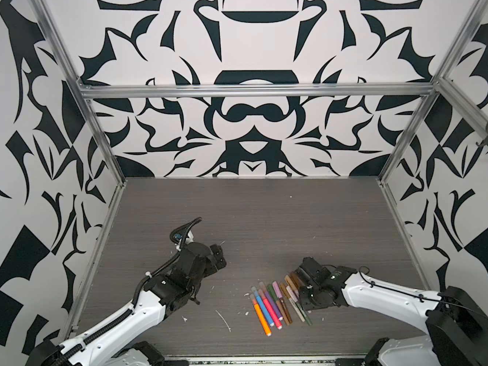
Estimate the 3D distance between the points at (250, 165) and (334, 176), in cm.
39.0
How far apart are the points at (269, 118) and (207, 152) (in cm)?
29.7
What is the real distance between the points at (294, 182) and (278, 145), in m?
0.208
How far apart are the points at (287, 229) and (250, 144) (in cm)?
37.8
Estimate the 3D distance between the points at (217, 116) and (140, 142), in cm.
34.7
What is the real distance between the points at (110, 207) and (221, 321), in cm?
70.6
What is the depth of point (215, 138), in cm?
112.2
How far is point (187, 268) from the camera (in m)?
0.613
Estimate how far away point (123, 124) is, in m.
1.071
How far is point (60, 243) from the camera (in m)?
0.881
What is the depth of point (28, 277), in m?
0.746
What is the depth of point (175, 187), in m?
1.233
